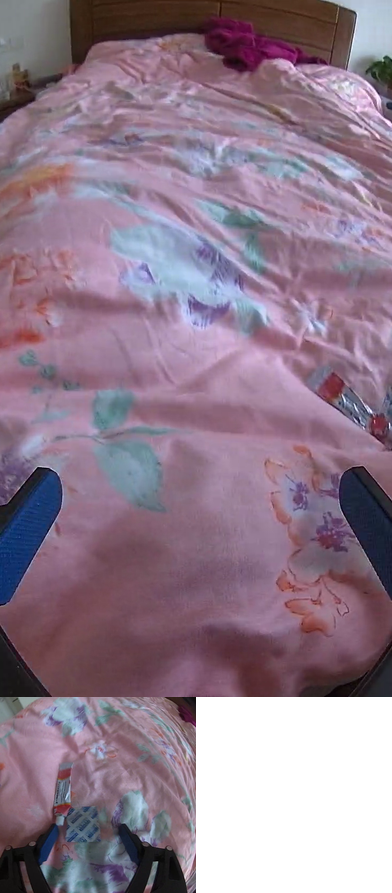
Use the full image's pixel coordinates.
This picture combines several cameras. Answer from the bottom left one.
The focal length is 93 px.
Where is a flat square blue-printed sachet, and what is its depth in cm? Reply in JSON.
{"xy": [83, 825], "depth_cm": 10.8}
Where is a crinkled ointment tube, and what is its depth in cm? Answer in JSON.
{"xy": [63, 790], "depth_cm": 11.7}
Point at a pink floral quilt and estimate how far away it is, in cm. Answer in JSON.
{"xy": [29, 781], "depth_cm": 11.7}
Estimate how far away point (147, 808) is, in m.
0.115
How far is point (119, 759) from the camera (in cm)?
13.5
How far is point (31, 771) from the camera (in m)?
0.119
